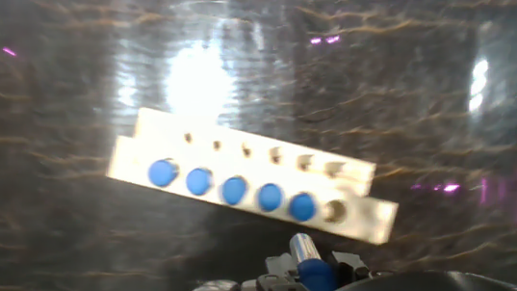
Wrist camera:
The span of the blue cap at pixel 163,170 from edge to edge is 2.1 cm.
